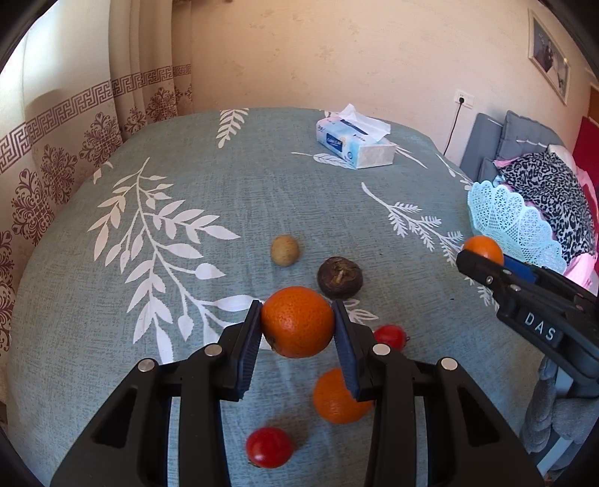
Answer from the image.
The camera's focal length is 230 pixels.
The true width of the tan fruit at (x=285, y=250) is 2.7 cm.
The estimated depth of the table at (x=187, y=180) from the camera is 29.2 cm.
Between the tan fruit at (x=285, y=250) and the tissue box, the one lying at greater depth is the tissue box.
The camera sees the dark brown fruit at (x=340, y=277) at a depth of 18.3 cm.
